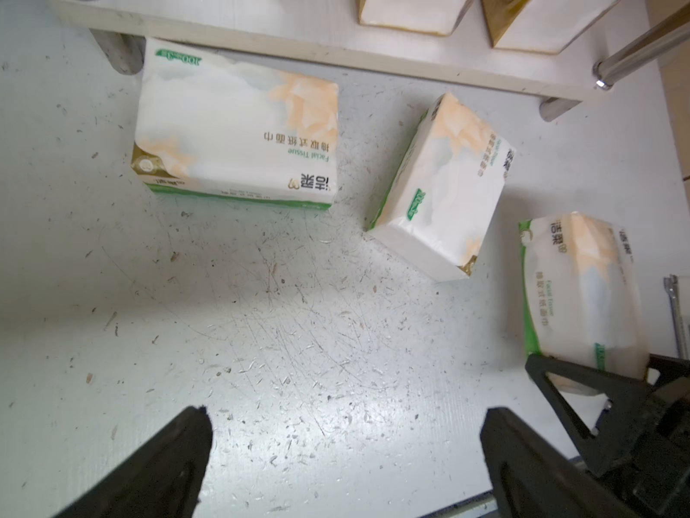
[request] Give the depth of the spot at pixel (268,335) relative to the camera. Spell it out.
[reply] twenty-four centimetres
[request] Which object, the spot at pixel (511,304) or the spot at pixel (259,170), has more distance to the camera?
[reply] the spot at pixel (511,304)
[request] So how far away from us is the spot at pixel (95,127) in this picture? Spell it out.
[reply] twenty-two centimetres
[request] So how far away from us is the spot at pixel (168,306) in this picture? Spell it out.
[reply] twenty-two centimetres
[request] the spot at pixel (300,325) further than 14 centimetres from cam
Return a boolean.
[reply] true
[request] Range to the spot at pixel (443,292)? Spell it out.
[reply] twenty-nine centimetres
